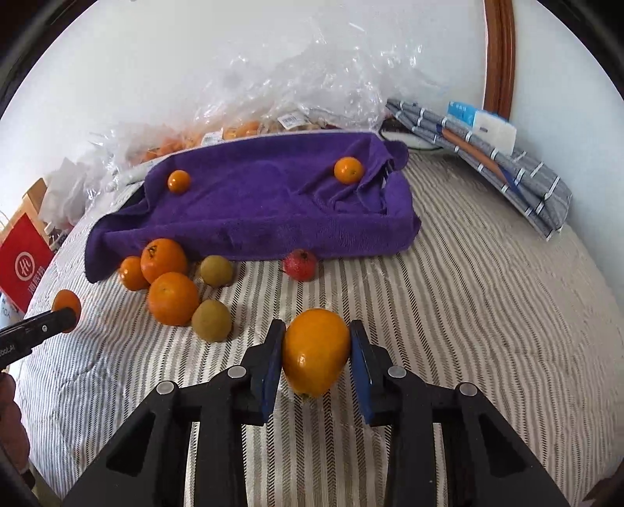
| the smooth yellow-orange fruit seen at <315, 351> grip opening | 2.9 centimetres |
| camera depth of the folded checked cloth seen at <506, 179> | 21.2 centimetres |
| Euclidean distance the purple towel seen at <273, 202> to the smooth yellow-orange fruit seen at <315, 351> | 18.0 centimetres |
